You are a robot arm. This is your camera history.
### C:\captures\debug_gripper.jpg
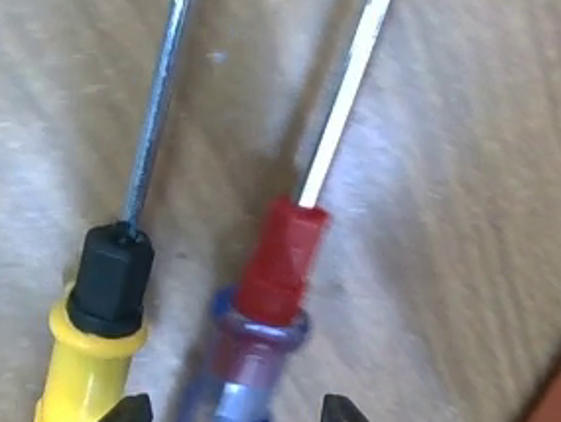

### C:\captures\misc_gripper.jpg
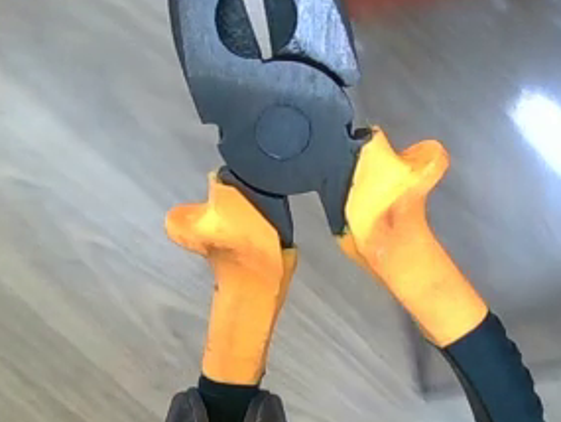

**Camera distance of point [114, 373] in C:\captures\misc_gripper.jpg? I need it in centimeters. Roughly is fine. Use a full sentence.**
Relative to the camera, point [114, 373] in C:\captures\misc_gripper.jpg sits at a depth of 35 centimetres.

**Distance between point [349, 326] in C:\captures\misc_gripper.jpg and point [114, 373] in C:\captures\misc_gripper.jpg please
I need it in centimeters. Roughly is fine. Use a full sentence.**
A straight line from point [349, 326] in C:\captures\misc_gripper.jpg to point [114, 373] in C:\captures\misc_gripper.jpg would be 11 centimetres long.

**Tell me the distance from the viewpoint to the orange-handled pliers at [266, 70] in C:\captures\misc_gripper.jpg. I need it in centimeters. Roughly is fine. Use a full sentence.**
The depth of the orange-handled pliers at [266, 70] in C:\captures\misc_gripper.jpg is 12 centimetres.

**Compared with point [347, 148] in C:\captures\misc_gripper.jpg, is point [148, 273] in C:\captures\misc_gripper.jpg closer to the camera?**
no

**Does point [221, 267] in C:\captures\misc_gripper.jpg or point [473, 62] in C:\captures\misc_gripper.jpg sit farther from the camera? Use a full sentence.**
Between point [221, 267] in C:\captures\misc_gripper.jpg and point [473, 62] in C:\captures\misc_gripper.jpg, the object deeper in the scene is point [473, 62] in C:\captures\misc_gripper.jpg.

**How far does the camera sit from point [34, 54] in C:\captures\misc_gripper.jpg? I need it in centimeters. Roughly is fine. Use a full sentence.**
The distance between the lens and point [34, 54] in C:\captures\misc_gripper.jpg is 35 centimetres.

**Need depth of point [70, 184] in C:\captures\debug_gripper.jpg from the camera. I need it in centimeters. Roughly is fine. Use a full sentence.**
In camera coordinates, point [70, 184] in C:\captures\debug_gripper.jpg has a depth of 15 centimetres.

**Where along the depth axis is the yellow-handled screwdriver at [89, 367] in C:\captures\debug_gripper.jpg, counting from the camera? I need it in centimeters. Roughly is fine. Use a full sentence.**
The estimated depth of the yellow-handled screwdriver at [89, 367] in C:\captures\debug_gripper.jpg from the camera is 15 centimetres.

